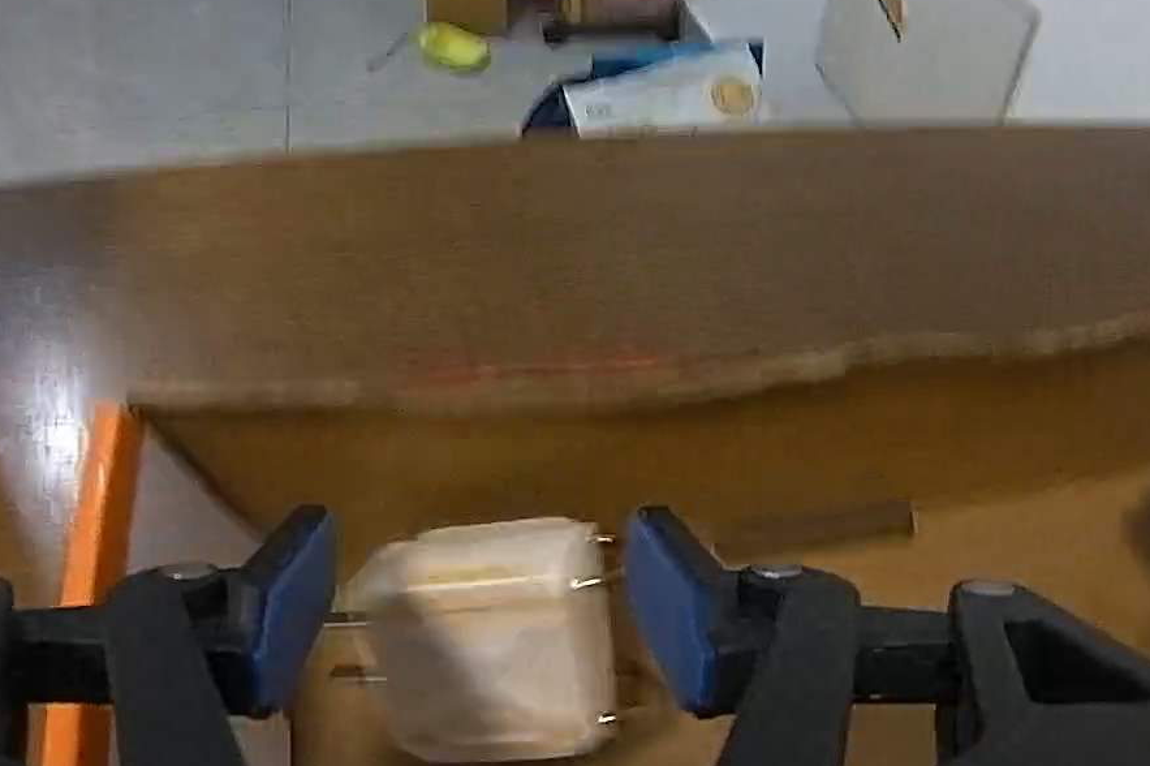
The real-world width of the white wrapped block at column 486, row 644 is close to 0.048 m.
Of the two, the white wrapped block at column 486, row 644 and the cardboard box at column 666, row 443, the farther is the cardboard box.
